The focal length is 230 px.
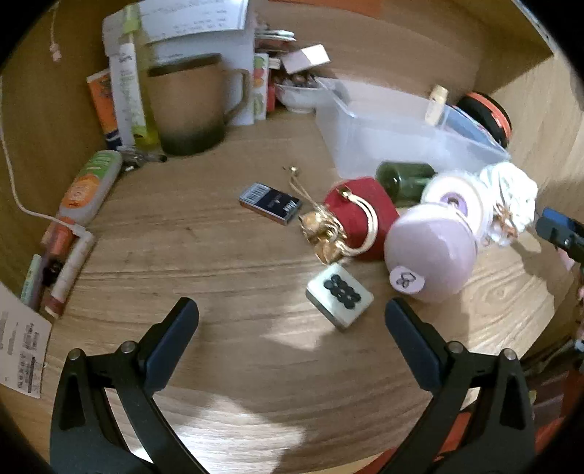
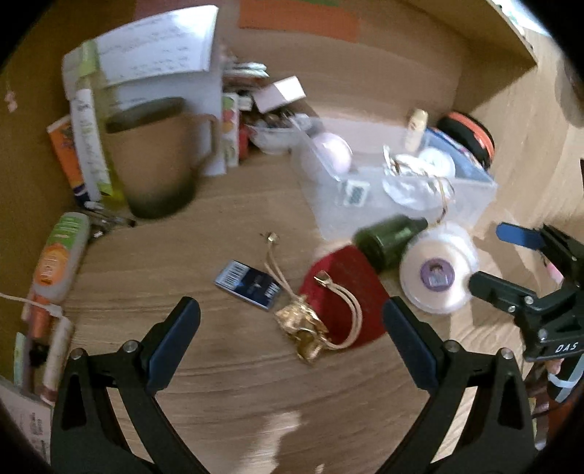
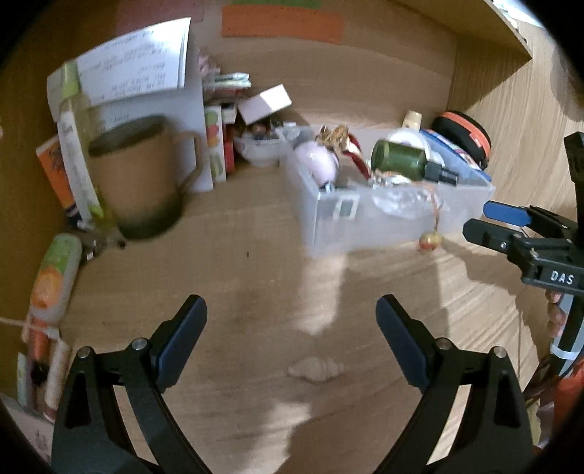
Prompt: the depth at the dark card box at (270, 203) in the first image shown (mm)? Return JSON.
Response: {"value_mm": 179}

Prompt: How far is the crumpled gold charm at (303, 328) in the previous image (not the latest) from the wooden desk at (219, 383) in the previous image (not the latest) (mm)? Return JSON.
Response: {"value_mm": 66}

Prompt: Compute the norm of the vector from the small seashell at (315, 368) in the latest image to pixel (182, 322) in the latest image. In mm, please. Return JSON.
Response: {"value_mm": 98}

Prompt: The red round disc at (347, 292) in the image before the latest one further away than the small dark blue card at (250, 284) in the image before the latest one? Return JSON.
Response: {"value": false}

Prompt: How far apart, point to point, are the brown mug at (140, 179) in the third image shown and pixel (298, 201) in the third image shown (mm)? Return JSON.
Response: {"value_mm": 153}

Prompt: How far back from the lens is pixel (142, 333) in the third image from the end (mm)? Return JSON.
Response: {"value_mm": 110}

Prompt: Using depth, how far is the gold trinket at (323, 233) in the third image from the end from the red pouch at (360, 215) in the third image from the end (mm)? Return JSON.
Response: {"value_mm": 28}

